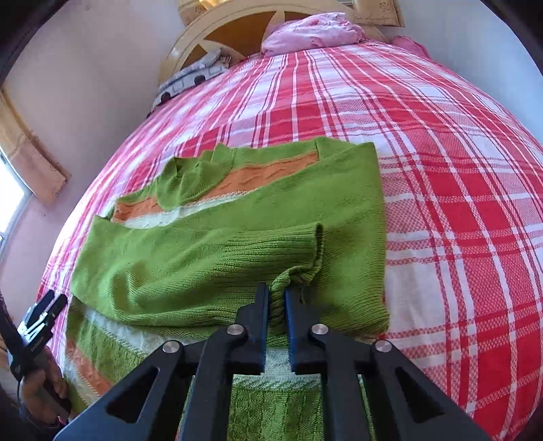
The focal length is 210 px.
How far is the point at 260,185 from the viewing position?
198mm

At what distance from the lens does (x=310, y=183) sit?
16.8 centimetres

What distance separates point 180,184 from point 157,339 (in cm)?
18.9

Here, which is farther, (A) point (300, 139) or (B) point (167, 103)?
(B) point (167, 103)

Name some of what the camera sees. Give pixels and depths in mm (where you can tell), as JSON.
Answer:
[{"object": "sweater", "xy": [238, 210], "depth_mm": 183}, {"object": "bed", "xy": [459, 169]}]

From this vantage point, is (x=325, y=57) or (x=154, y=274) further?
(x=325, y=57)

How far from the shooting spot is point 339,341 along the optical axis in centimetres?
6.7

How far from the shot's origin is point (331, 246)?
12.6cm

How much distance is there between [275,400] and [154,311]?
0.115m

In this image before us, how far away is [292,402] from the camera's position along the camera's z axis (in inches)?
3.31

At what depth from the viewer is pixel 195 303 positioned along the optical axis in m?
0.130

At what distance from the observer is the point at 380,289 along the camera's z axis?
0.096 metres

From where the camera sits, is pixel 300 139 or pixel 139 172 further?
pixel 139 172

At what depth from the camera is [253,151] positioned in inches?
9.29

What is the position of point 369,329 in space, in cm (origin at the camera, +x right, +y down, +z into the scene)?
(4.9, 5.0, 9.2)

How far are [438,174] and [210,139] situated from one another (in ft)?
1.071

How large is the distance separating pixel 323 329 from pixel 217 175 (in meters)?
0.213

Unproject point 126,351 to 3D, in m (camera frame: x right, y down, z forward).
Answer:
(-0.135, 0.107, 0.131)
